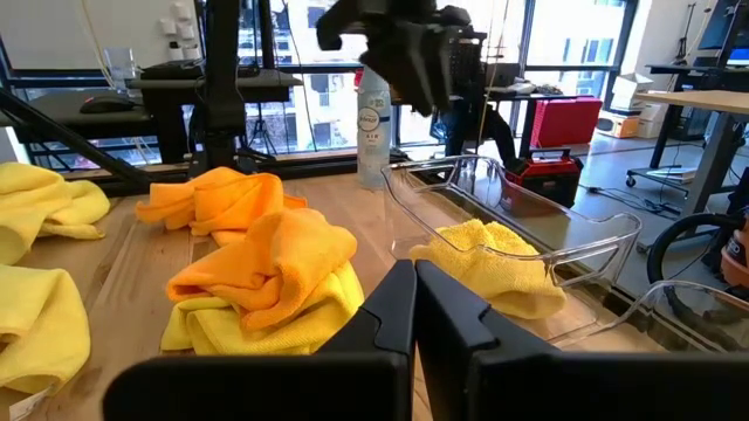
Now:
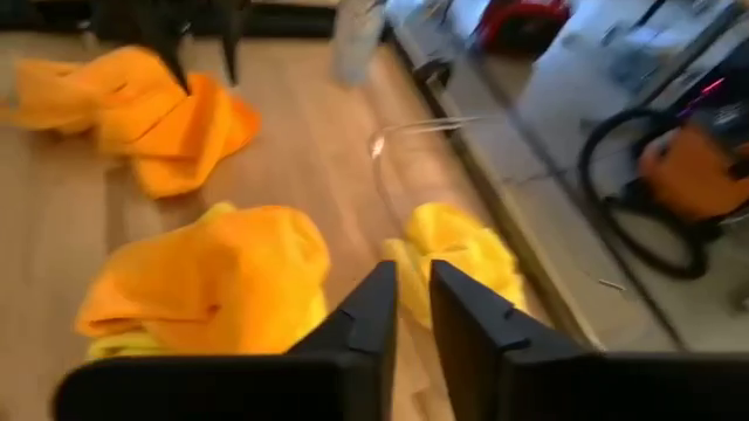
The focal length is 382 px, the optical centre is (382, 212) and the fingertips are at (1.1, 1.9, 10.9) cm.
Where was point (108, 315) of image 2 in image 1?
[188, 281]
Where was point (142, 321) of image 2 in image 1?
[211, 288]
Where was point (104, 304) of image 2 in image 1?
[186, 275]
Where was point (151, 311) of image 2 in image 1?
[218, 280]
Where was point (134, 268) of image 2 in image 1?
[209, 261]
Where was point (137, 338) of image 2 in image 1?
[206, 301]
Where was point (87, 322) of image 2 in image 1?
[173, 287]
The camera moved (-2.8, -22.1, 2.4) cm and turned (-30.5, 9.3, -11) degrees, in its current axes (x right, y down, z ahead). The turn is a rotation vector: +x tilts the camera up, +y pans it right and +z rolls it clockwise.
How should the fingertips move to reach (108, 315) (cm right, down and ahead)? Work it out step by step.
Same point in image 1: (188, 281)
Lens distortion: small
Without the rotation = (188, 281) rotated by (30.5, -9.3, 11) degrees = (91, 13)
Shift in y = 13 − 315 = -302 px
Pixels from centre = 13 − 212 = -199 px
Depth = (focal length × move down − pixels from centre × move ahead) ÷ shift = (382 × (-22.1) − (-199) × 2.4) ÷ (-302) = (-8442.2 − (-477.6)) ÷ (-302) = -7964.6 ÷ (-302) = 26.4 cm
Right of the camera ≈ -19.2 cm
Down from the camera ≈ 7.2 cm
Offset = (right, down, depth) − fingertips = (-19.2, 7.2, 26.4) − (1.1, 1.9, 10.9) = (-20.3, 5.3, 15.5) cm
Between the fingers? no
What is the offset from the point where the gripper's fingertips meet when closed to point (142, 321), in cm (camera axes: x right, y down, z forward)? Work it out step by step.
Same point in image 1: (211, 288)
Lens distortion: small
Without the rotation = (211, 288) rotated by (30.5, -9.3, 11) degrees = (122, 28)
Shift in y = 28 − 321 = -293 px
Pixels from centre = 28 − 212 = -184 px
Depth = (focal length × move down − pixels from centre × move ahead) ÷ shift = (382 × (-22.1) − (-184) × 2.4) ÷ (-293) = (-8442.2 − (-441.6)) ÷ (-293) = -8000.6 ÷ (-293) = 27.3 cm
Right of the camera ≈ -17.4 cm
Down from the camera ≈ 7.9 cm
Offset = (right, down, depth) − fingertips = (-17.4, 7.9, 27.3) − (1.1, 1.9, 10.9) = (-18.5, 6.0, 16.4) cm
Between the fingers? no
